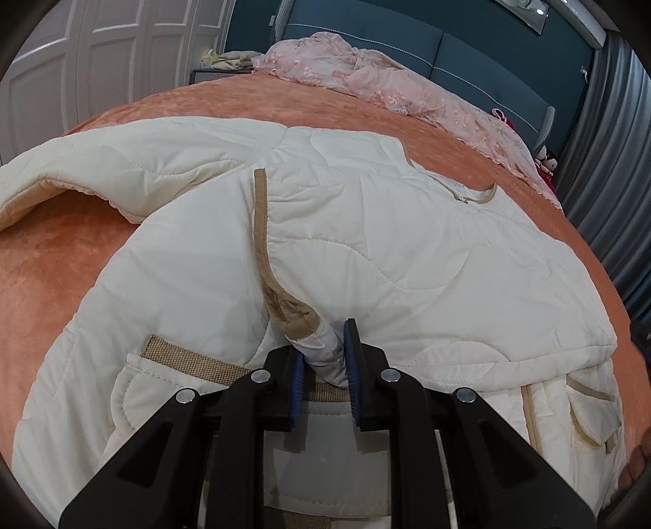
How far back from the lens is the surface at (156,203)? 11.7 centimetres
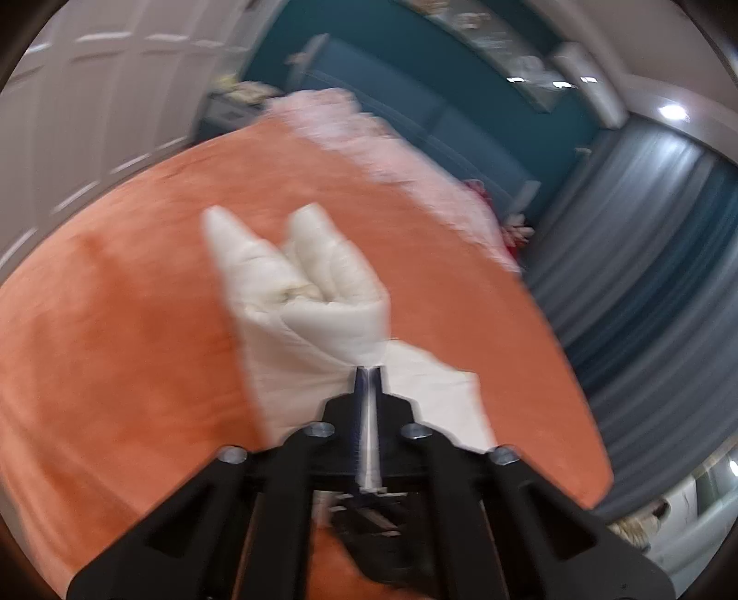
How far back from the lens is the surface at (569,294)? 164.1 centimetres
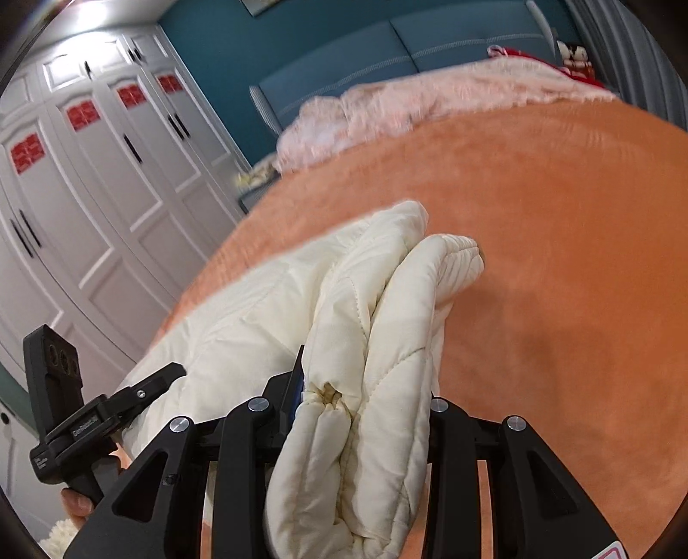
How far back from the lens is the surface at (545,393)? 14.0 centimetres
